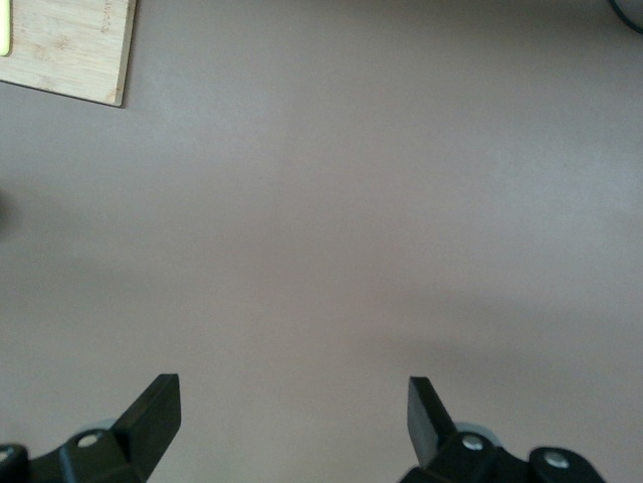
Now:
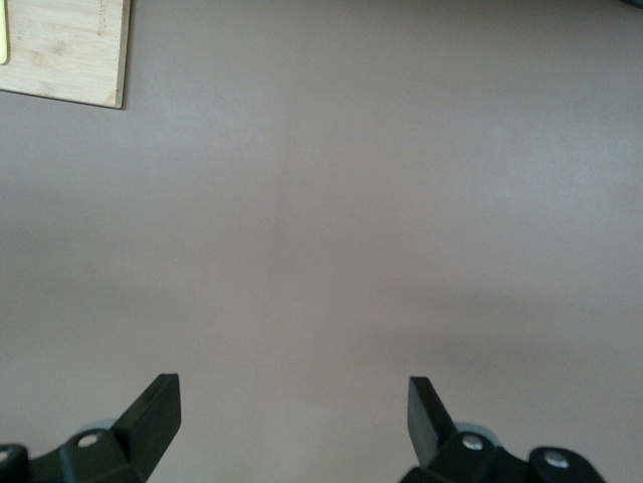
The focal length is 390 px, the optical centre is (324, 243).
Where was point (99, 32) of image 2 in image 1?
[103, 30]
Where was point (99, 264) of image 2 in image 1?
[90, 260]
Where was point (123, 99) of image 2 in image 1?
[123, 97]
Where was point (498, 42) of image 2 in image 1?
[505, 63]
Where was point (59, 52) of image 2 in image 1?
[62, 47]
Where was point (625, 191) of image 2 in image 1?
[624, 221]
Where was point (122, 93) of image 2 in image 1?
[122, 91]
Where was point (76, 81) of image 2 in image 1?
[77, 76]
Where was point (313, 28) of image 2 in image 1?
[318, 38]
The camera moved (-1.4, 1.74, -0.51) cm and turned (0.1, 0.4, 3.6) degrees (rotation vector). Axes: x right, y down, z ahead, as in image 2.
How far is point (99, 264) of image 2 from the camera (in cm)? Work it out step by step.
Match in image 1: (90, 260)
Lens distortion: small
With the camera's turn undone = (90, 260) rotated by (-0.1, -0.4, -3.6) degrees = (88, 276)
Parallax in y = 276 - 264 = 12 px
Pixels from centre = 276 - 243 = 33 px
Depth = (focal length * move down - pixels from centre * move ahead) / parallax = (390 * 1.74 - 33 * (-0.51)) / 12 = (678.6 - (-16.83)) / 12 = 695.43 / 12 = 58.0 cm
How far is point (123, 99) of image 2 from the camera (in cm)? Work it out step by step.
Match in image 1: (123, 97)
Lens distortion: small
With the camera's turn undone = (123, 97) rotated by (-0.1, -0.4, -3.6) degrees = (111, 110)
Parallax in x = 111 - 123 = -12 px
Pixels from centre = 111 - 324 = -213 px
Depth = (focal length * move right - pixels from centre * move ahead) / parallax = (390 * (-1.4) - (-213) * (-0.51)) / (-12) = (-546 - 108.63) / (-12) = -654.63 / (-12) = 54.6 cm
